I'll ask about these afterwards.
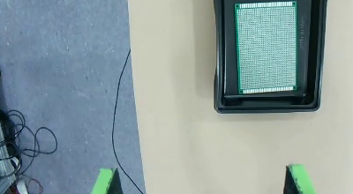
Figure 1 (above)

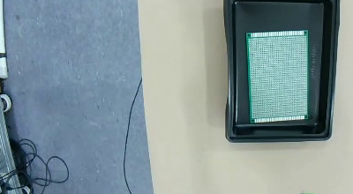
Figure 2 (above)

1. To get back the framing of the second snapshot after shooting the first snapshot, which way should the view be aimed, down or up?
up
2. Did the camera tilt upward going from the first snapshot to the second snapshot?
yes
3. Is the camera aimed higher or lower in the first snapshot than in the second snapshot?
lower
